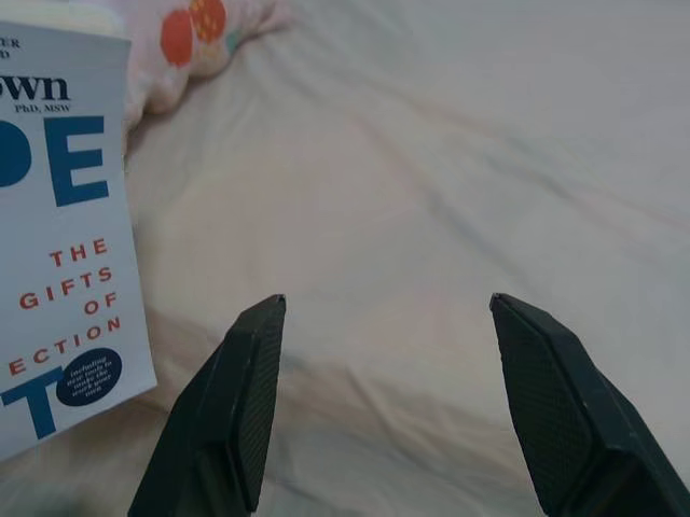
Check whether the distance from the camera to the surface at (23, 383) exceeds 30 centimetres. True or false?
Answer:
false
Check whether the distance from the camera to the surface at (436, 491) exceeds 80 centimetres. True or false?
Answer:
false
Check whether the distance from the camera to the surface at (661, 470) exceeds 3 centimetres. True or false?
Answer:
true
